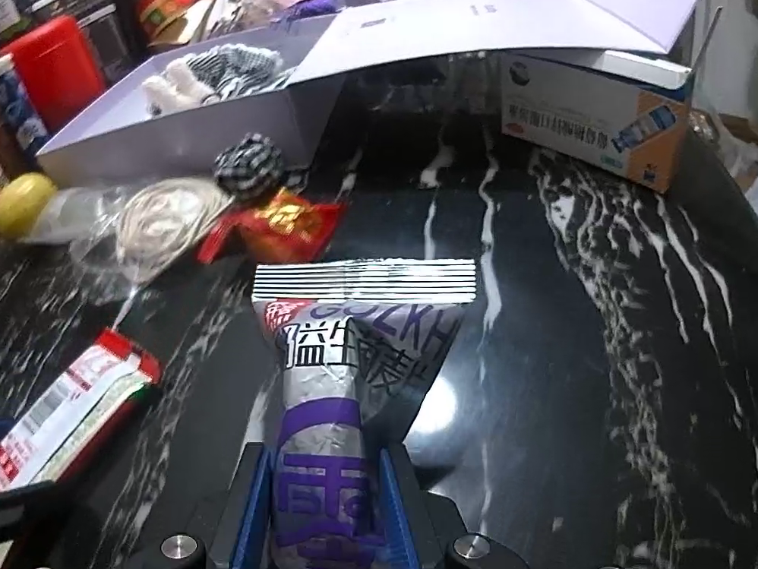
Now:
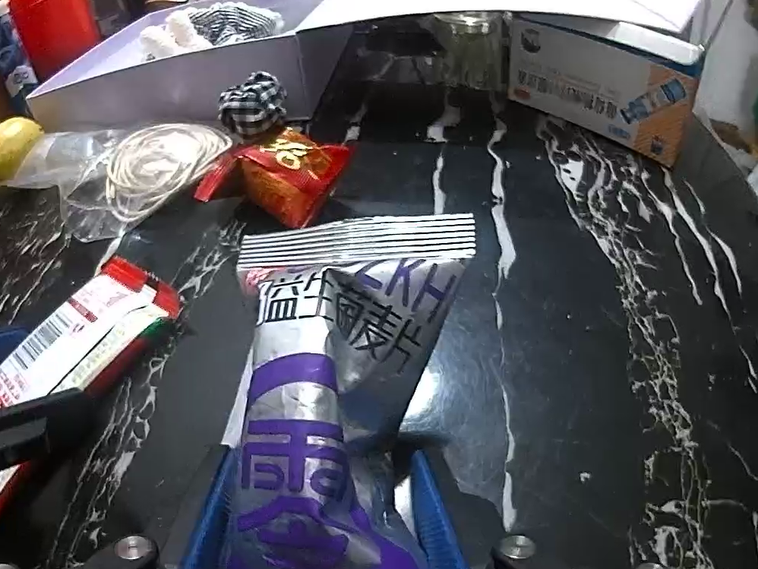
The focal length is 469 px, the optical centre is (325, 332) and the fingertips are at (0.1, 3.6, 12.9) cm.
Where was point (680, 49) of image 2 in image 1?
[667, 74]
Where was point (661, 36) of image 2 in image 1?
[649, 60]
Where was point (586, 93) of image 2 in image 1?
[577, 125]
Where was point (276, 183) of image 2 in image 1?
[271, 247]
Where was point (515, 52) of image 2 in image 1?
[505, 87]
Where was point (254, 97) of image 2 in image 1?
[246, 164]
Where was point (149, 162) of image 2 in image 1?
[155, 221]
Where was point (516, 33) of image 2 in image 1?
[504, 67]
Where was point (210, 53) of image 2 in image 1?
[207, 110]
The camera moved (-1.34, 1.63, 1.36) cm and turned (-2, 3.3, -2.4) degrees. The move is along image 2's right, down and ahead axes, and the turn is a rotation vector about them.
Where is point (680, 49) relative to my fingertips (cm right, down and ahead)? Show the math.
Same point in image 1: (667, 74)
Lens distortion: too large to triangulate
Depth ≈ 15.5 cm
Right of the camera ≈ 18.3 cm
Down from the camera ≈ -14.6 cm
From the fingertips = (right, down, depth) - fingertips = (18.3, -14.6, 15.5) - (0.1, 3.6, 12.9) = (18.2, -18.2, 2.6) cm
Between the fingers? no
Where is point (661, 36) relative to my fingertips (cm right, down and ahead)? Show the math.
Same point in image 1: (649, 60)
Lens distortion: too large to triangulate
Depth ≈ 16.0 cm
Right of the camera ≈ 17.7 cm
Down from the camera ≈ -15.6 cm
From the fingertips = (right, down, depth) - fingertips = (17.7, -15.6, 16.0) - (0.1, 3.6, 12.9) = (17.6, -19.2, 3.1) cm
Between the fingers? no
